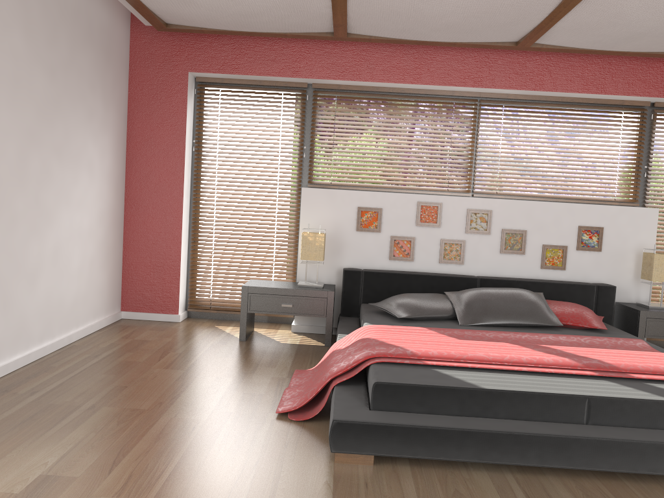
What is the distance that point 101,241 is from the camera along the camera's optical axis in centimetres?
445

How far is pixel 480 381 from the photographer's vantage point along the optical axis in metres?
2.57

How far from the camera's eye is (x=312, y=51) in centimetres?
473

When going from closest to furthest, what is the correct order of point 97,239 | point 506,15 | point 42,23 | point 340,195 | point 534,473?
point 534,473, point 42,23, point 506,15, point 97,239, point 340,195

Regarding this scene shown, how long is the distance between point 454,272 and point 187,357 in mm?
2232

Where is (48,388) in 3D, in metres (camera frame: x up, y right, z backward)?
(-0.74, -1.51, -3.06)

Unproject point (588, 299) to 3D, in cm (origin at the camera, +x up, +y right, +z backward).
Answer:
(-40, 202, -453)

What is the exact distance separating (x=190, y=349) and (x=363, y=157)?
215cm

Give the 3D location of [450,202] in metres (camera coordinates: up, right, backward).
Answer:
(0.38, 0.97, -4.69)

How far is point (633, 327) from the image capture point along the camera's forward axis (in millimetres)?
4360

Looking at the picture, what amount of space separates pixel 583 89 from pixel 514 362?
2.89m

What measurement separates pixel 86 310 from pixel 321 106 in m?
2.53

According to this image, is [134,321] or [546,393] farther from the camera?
[134,321]

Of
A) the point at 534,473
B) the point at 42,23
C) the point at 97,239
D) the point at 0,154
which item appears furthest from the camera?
the point at 97,239

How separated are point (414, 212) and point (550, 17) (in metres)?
1.71

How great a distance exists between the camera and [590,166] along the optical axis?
4.97 meters

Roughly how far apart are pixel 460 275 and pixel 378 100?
164 centimetres

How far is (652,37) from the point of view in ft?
12.7

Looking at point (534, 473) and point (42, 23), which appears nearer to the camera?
point (534, 473)

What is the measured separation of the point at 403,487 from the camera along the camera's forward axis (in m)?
2.19

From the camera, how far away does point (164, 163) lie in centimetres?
483

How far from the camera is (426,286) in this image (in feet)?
14.9

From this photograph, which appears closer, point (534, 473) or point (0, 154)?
point (534, 473)
